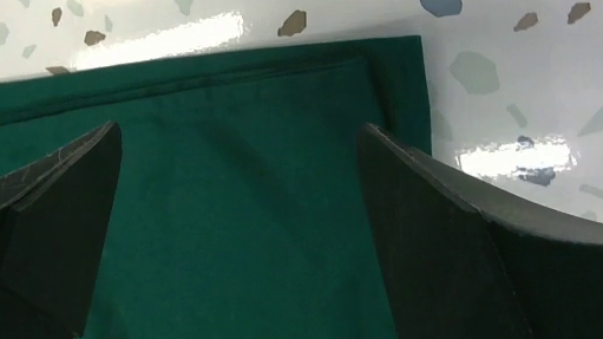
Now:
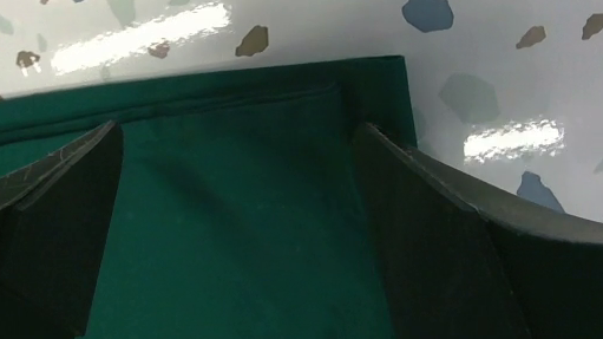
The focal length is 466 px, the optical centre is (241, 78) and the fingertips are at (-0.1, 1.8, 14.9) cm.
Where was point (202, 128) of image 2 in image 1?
[247, 95]
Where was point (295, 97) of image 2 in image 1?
[328, 69]
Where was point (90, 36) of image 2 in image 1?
[151, 17]
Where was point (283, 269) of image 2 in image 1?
[313, 220]
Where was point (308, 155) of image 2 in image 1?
[338, 118]
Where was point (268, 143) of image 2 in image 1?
[304, 108]
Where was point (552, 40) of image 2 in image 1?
[543, 24]
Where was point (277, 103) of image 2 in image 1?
[312, 73]
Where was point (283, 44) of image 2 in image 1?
[319, 26]
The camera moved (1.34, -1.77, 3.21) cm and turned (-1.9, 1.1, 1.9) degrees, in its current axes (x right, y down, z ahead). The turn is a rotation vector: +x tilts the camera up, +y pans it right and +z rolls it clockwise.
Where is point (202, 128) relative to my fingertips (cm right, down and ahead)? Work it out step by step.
In image 1: (247, 95)
Lens distortion: small
Corrected for the turn = (247, 95) rotated by (1.9, -1.1, -1.9) degrees = (238, 79)
Disparity in y = 79 - 128 = -49 px
Pixels from centre = 79 - 78 = 1 px
Depth = (focal length × move down - pixels from centre × move ahead) / disparity = (466 × (-1.77) - 1 × 3.21) / (-49) = (-824.82 - 3.21) / (-49) = -828.03 / (-49) = 16.9 cm
Right of the camera = (x - centre x) × depth / focal length = (202 - 241) × 16.9 / 466 = -1.4 cm
Down from the camera = (y - centre y) × depth / focal length = (128 - 78) × 16.9 / 466 = 1.8 cm
Offset = (right, down, depth) - fingertips = (-1.4, 1.8, 16.9) - (-0.1, 1.8, 14.9) = (-1.3, 0.0, 2.0) cm
Would the fingertips close on that exact spot? maybe
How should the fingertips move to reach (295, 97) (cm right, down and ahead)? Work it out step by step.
In image 1: (328, 69)
Lens distortion: small
Corrected for the turn = (328, 69) rotated by (1.9, -1.1, -1.9) degrees = (318, 51)
Disparity in y = 51 - 97 = -46 px
Pixels from centre = 51 - 78 = -27 px
Depth = (focal length × move down - pixels from centre × move ahead) / disparity = (466 × (-1.77) - (-27) × 3.21) / (-46) = (-824.82 - (-86.67)) / (-46) = -738.15 / (-46) = 16.0 cm
Right of the camera = (x - centre x) × depth / focal length = (295 - 241) × 16.0 / 466 = 1.9 cm
Down from the camera = (y - centre y) × depth / focal length = (97 - 78) × 16.0 / 466 = 0.7 cm
Offset = (right, down, depth) - fingertips = (1.9, 0.7, 16.0) - (-0.1, 1.8, 14.9) = (2.0, -1.1, 1.1) cm
Would the fingertips close on that exact spot? no
